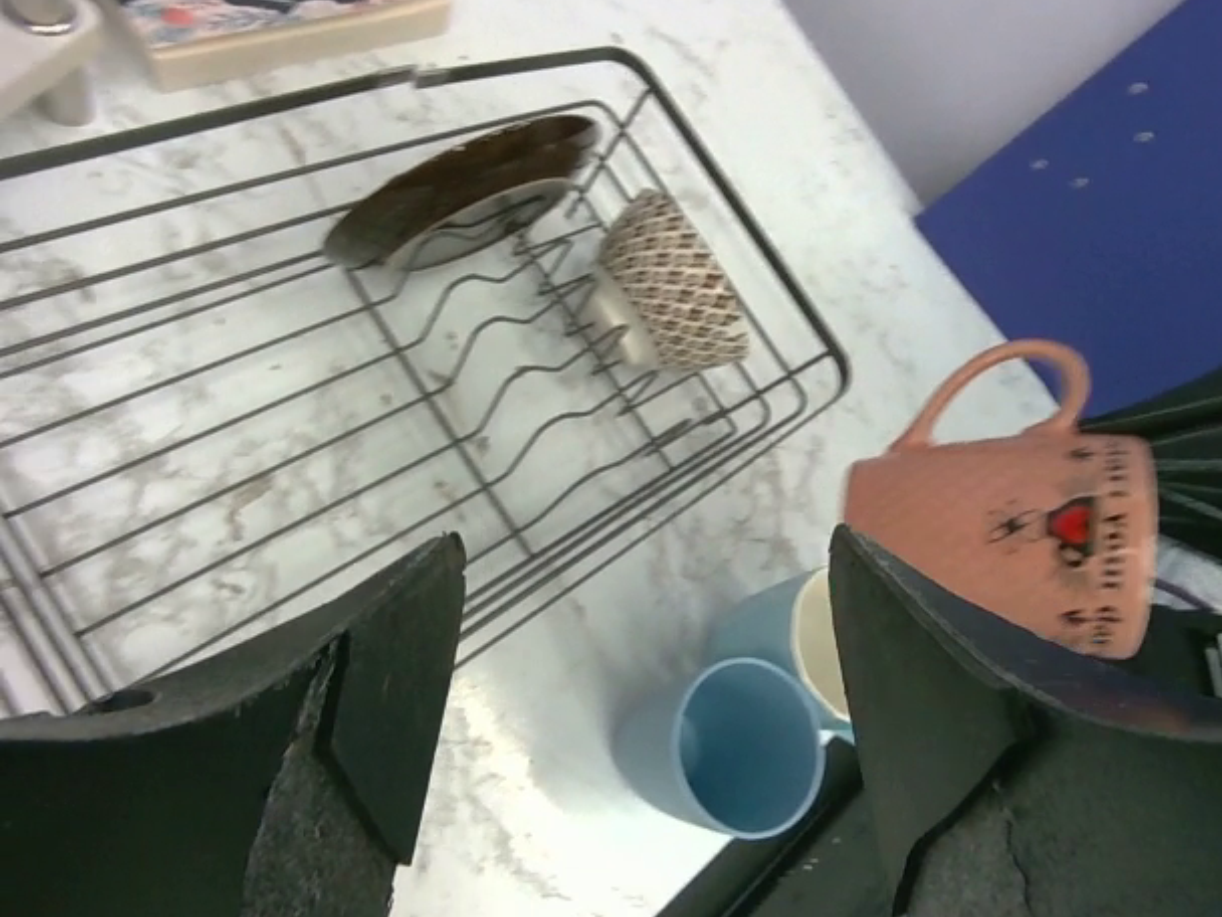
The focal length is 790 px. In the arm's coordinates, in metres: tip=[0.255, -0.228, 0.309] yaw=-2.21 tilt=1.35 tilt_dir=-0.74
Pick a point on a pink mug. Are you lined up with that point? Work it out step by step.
Pink mug: at (1034, 521)
Spot straight below the gripper: (397, 725)
Error right in the image ~ 0.131 m
Error up in the image ~ 0.033 m
Image right, in the arm's axes = (cos(yaw), sin(yaw)) = (cos(-2.21), sin(-2.21)) = (-0.597, -0.803)
Image up, in the arm's axes = (-sin(yaw), cos(yaw)) = (0.803, -0.597)
Move = error right * image right + error up * image up = 0.131 * (-0.597, -0.803) + 0.033 * (0.803, -0.597) = (-0.052, -0.125) m
Target = tip + move = (0.255, -0.228) + (-0.052, -0.125) = (0.203, -0.353) m
Length of the move = sqrt((-0.052)**2 + (-0.125)**2) = 0.135 m
Lined up (within 0.02 m)? 0.135 >= 0.02, so no
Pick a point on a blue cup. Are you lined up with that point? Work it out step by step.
Blue cup: at (720, 751)
Spot straight below the gripper: (397, 725)
Error right in the image ~ 0.169 m
Error up in the image ~ -0.008 m
Image right, in the arm's axes = (cos(yaw), sin(yaw)) = (cos(-2.21), sin(-2.21)) = (-0.597, -0.803)
Image up, in the arm's axes = (-sin(yaw), cos(yaw)) = (0.803, -0.597)
Move = error right * image right + error up * image up = 0.169 * (-0.597, -0.803) + (-0.008) * (0.803, -0.597) = (-0.107, -0.131) m
Target = tip + move = (0.255, -0.228) + (-0.107, -0.131) = (0.148, -0.359) m
Length of the move = sqrt((-0.107)**2 + (-0.131)**2) = 0.169 m
Lined up (within 0.02 m)? 0.169 >= 0.02, so no
